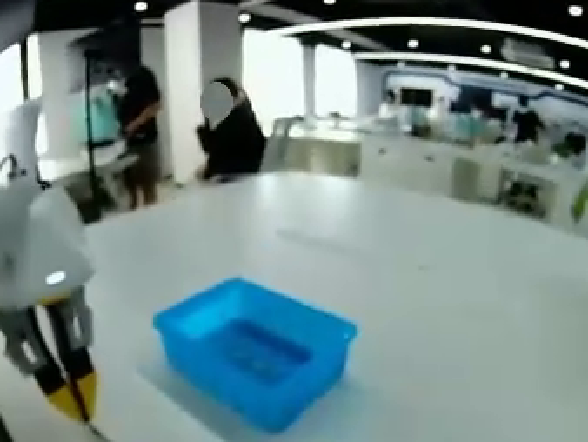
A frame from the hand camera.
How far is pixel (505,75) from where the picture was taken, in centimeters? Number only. 439.0
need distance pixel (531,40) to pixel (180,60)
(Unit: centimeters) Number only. 455.8
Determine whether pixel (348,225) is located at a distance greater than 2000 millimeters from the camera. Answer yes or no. No
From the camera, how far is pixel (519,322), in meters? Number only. 0.427
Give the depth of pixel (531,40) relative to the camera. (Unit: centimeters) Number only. 391.1
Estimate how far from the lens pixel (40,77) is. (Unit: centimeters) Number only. 312.6
